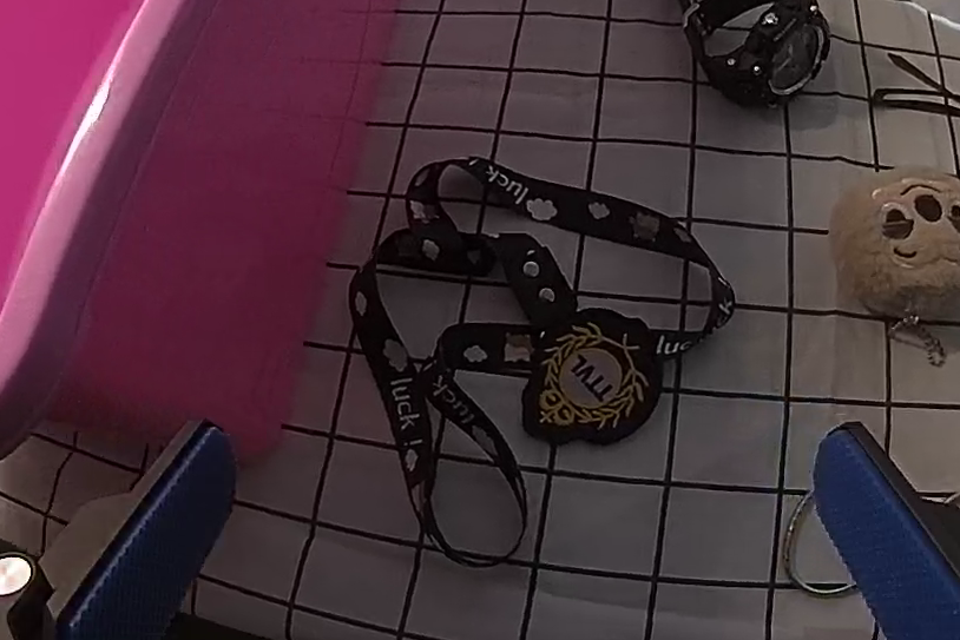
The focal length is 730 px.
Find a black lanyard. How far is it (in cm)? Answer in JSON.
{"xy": [587, 362], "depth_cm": 29.1}
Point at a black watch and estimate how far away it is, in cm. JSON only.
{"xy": [777, 59], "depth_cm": 31.3}
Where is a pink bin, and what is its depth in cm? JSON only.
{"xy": [103, 218], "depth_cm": 13.8}
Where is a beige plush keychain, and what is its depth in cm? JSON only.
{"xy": [909, 235], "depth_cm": 26.5}
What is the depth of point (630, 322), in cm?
28.8
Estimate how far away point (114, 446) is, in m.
0.30
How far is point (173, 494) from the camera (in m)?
0.09
